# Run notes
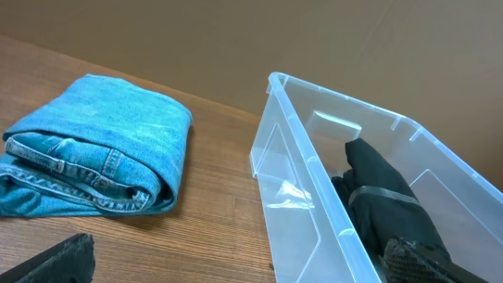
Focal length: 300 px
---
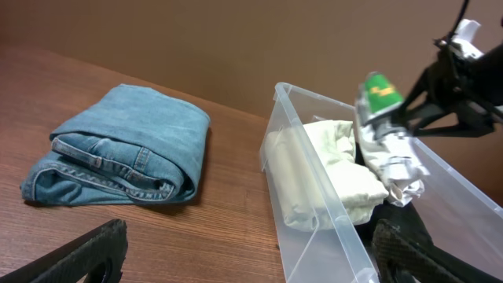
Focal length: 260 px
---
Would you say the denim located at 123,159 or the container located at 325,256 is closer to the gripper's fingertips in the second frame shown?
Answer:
container
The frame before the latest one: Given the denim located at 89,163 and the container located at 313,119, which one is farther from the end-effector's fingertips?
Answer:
container
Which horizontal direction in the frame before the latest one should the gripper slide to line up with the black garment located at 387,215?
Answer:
right
